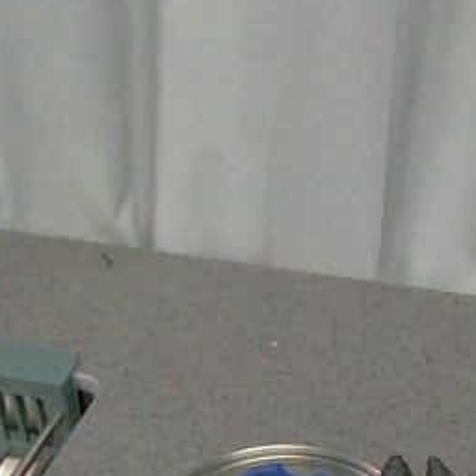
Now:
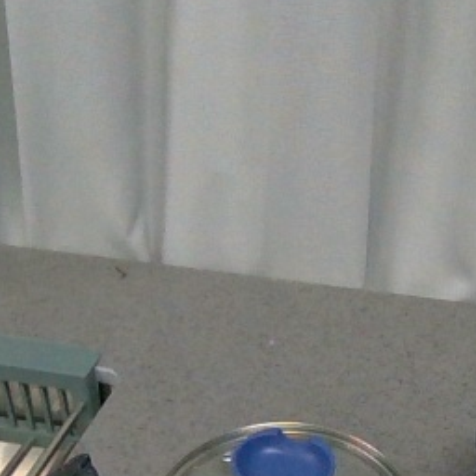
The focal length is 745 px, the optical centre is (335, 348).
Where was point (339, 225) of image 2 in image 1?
[350, 211]
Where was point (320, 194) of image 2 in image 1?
[330, 175]
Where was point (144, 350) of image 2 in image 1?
[129, 353]
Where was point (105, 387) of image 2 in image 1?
[85, 396]
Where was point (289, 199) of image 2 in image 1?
[294, 181]
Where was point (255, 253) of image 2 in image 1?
[256, 240]
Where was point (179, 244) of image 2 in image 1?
[172, 229]
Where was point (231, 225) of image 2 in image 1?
[229, 209]
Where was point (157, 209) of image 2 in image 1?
[147, 189]
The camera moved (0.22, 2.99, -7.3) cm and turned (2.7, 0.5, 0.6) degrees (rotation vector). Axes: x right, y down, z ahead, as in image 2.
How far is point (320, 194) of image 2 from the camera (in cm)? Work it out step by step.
Same point in image 1: (330, 175)
Lens distortion: small
Corrected for the turn = (330, 175) rotated by (-2.7, -0.5, -0.6) degrees = (322, 212)
Shift in y = 212 - 194 = 18 px
Pixels from centre = 212 - 348 = -136 px
Depth = (focal length × move down - pixels from centre × move ahead) / shift = (745 × 2.99 - (-136) × (-7.3)) / 18 = (2227.55 - 992.8) / 18 = 1234.75 / 18 = 68.6 cm
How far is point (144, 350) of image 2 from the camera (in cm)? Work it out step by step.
Same point in image 1: (129, 353)
Lens distortion: small
Corrected for the turn = (129, 353) rotated by (-2.7, -0.5, -0.6) degrees = (122, 390)
Shift in y = 390 - 350 = 40 px
Pixels from centre = 390 - 348 = 42 px
Depth = (focal length × move down - pixels from centre × move ahead) / shift = (745 × 2.99 - 42 × (-7.3)) / 40 = (2227.55 - (-306.6)) / 40 = 2534.15 / 40 = 63.4 cm
